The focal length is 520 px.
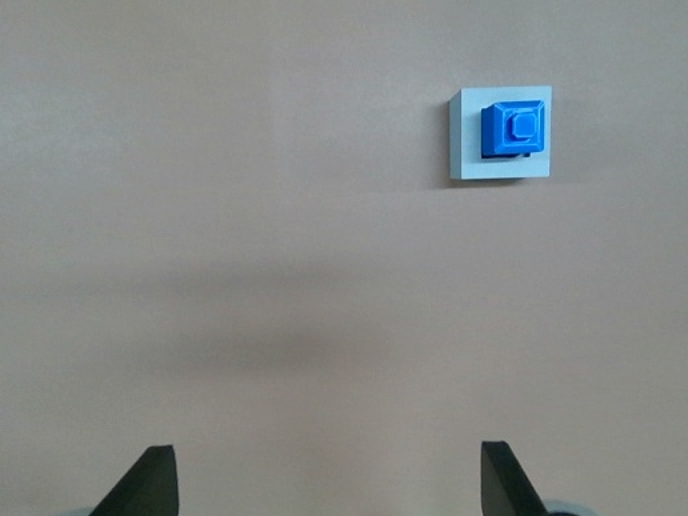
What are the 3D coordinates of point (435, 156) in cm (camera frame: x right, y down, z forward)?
(10.7, -11.8, 59.9)

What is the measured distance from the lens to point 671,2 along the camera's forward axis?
1.841 feet

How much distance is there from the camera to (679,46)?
56.7cm

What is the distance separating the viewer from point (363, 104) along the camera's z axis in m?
0.59

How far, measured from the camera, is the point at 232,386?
65.1cm

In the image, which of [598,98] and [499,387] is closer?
[598,98]

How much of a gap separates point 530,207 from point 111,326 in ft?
1.74

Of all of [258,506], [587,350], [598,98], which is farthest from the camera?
[258,506]

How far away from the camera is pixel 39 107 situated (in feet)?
2.01

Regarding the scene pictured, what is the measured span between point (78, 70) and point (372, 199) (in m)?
0.37

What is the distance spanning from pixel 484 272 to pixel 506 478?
1.710 feet

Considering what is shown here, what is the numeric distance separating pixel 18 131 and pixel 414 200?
1.551ft

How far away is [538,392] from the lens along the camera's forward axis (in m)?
0.64

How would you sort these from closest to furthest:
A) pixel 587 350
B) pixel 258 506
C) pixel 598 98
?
pixel 598 98 < pixel 587 350 < pixel 258 506

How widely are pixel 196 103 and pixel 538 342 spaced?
1.639ft

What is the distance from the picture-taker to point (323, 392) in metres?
0.65

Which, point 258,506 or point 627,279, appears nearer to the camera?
point 627,279

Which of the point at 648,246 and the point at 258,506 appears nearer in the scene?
the point at 648,246

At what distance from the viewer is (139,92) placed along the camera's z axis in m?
0.60

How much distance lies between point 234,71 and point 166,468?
53.6 cm

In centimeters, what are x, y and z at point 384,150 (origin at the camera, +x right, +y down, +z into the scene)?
(4.8, -12.6, 60.0)

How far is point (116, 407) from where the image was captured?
0.66m

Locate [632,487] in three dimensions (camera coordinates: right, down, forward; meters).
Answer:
(0.378, 0.301, 0.648)
